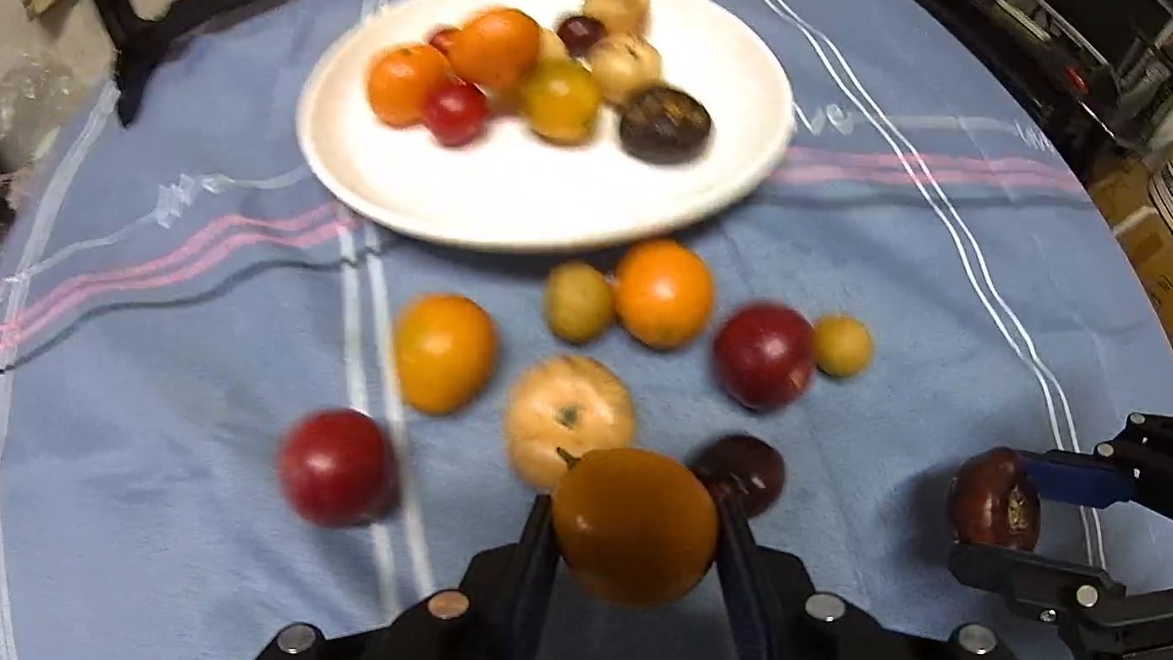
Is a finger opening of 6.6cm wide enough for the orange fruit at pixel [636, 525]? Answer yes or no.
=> yes
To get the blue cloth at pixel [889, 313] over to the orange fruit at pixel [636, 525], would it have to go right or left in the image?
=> left
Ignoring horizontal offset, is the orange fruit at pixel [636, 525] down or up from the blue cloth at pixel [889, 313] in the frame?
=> down
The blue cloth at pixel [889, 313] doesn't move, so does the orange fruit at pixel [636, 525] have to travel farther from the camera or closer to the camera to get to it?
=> farther
